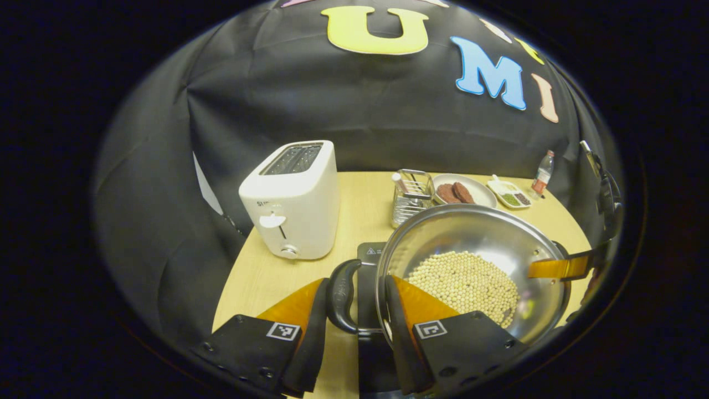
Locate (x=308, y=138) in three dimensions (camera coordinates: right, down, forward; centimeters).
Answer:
(-13.9, -21.4, 49.2)

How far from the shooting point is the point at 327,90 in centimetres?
40.2

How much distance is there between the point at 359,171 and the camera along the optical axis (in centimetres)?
58.1

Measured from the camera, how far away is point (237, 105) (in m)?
0.370

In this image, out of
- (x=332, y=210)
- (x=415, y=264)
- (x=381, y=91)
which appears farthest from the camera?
(x=381, y=91)

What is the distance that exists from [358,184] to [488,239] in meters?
0.384

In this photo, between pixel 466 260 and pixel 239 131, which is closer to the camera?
pixel 466 260

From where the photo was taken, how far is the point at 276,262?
28.7 cm

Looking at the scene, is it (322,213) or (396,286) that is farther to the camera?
(322,213)

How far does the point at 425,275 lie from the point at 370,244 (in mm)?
107

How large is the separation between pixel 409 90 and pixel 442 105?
123 millimetres

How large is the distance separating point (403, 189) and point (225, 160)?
1.890ft

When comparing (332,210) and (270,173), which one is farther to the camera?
(332,210)

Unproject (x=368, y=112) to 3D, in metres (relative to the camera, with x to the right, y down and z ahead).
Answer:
(0.039, -0.290, 0.455)

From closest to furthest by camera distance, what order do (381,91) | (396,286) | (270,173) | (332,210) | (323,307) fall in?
1. (323,307)
2. (396,286)
3. (270,173)
4. (332,210)
5. (381,91)

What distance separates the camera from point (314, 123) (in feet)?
1.521

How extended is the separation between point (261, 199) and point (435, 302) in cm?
22.0

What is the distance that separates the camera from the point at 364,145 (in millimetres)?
521

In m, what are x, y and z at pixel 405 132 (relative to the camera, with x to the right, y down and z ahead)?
(0.158, -0.239, 0.495)

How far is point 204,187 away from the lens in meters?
0.495

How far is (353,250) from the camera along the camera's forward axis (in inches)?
12.77

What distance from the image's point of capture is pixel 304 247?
26.6 cm

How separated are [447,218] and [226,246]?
69.8 centimetres
